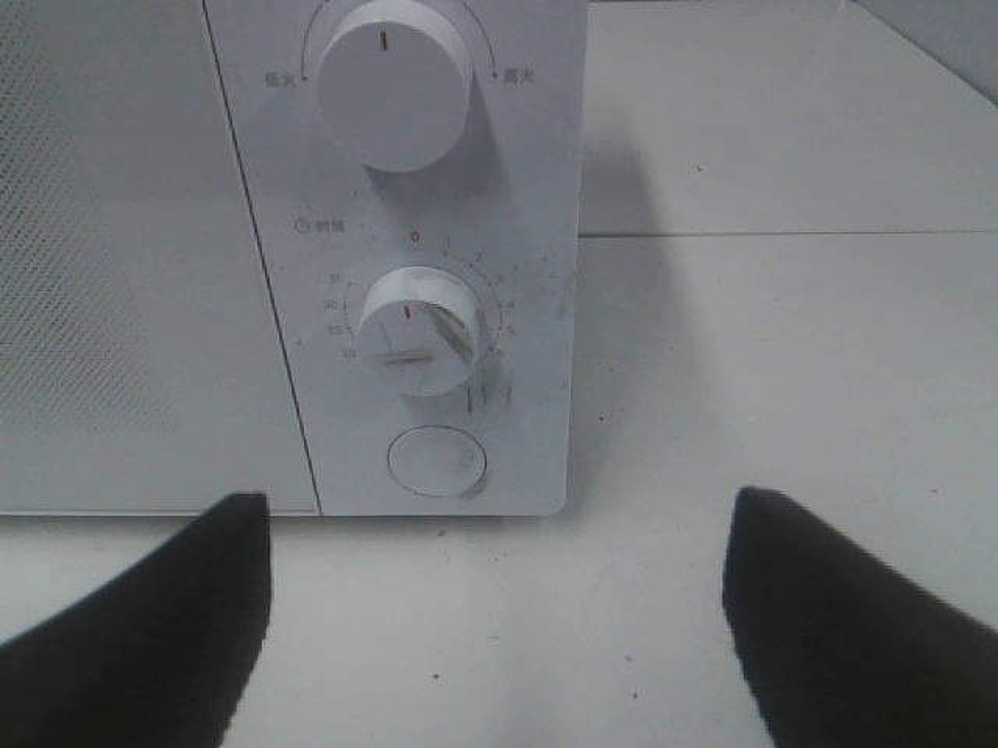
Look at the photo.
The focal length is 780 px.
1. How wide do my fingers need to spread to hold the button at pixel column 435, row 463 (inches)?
Just about 1.4 in.
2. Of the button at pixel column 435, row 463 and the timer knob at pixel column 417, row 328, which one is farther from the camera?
The button is more distant.
